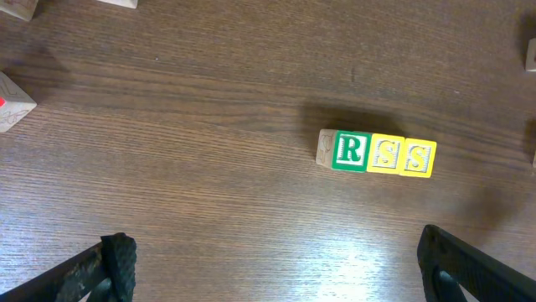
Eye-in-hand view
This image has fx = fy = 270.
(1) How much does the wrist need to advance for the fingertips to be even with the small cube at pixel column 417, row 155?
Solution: 12.6 cm more.
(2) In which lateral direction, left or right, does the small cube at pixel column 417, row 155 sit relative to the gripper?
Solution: Hmm, right.
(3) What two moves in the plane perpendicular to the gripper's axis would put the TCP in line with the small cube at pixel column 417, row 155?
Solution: Move 12.2 cm right and 2.8 cm down.
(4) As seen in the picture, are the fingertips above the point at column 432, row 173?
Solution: No.
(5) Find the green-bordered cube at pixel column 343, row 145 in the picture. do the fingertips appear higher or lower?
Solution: The fingertips are lower in the picture.
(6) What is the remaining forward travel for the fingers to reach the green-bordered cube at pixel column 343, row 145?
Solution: Close to 11.6 cm.
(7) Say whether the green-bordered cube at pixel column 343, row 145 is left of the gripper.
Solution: no
